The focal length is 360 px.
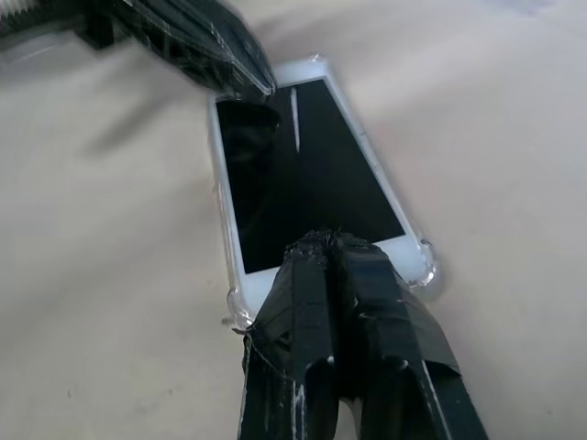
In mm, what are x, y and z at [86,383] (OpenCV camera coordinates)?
(-61, 49, 108)

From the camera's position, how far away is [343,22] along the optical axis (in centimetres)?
20.1

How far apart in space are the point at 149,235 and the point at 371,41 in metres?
0.150

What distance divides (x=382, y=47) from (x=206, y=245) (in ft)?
0.458

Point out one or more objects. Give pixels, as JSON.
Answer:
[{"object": "clear plastic phone case", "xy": [420, 265]}]

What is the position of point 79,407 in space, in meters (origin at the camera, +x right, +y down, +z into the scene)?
(-0.061, 0.055, 0.104)

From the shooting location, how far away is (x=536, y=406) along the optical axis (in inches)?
3.76

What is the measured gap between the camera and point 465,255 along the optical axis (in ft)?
0.396

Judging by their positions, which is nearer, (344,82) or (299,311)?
(299,311)

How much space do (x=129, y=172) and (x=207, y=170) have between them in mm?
34

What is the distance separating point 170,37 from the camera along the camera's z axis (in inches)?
4.78

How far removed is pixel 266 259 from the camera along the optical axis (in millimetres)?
117

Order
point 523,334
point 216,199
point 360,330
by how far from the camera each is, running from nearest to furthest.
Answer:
1. point 360,330
2. point 523,334
3. point 216,199

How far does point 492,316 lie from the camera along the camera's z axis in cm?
10.9

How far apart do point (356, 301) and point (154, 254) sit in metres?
0.090

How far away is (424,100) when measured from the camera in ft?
0.535

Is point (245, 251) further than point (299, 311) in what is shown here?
Yes

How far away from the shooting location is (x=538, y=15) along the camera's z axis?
0.637 ft
